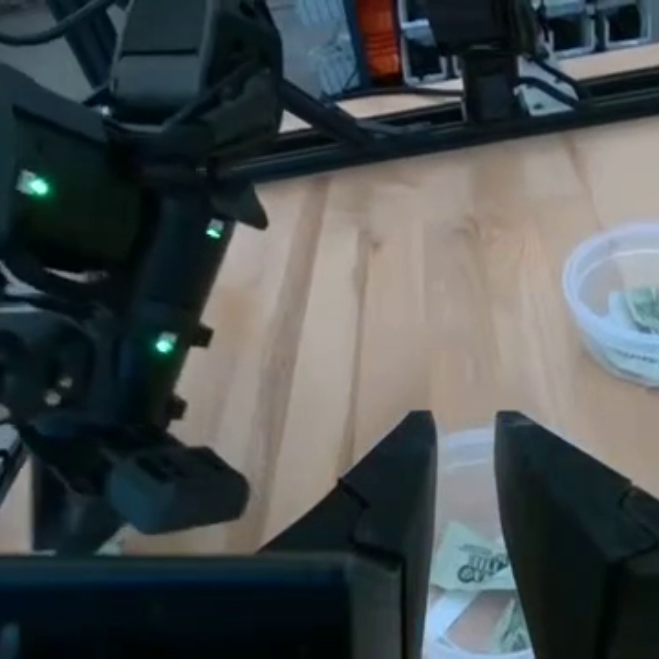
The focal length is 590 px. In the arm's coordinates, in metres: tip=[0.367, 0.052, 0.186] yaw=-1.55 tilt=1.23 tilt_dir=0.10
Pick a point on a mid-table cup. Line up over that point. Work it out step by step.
Mid-table cup: at (454, 548)
Spot straight below the gripper: below the image
Error right in the image ≈ -0.023 m
Error up in the image ≈ 0.081 m
Image right, in the arm's axes = (cos(yaw), sin(yaw)) = (cos(-1.55), sin(-1.55)) = (0.021, -1.000)
Image up, in the arm's axes = (-sin(yaw), cos(yaw)) = (1.000, 0.021)
Move = error right × image right + error up × image up = -0.023 × (0.021, -1.000) + 0.081 × (1.000, 0.021) = (0.081, 0.025) m
Target = tip + move = (0.367, 0.052) + (0.081, 0.025) = (0.448, 0.077) m
Distance to move = √(0.081² + 0.025²) = 0.085 m
Lined up before the move (within 0.02 m)? 0.085 ≥ 0.02, so no
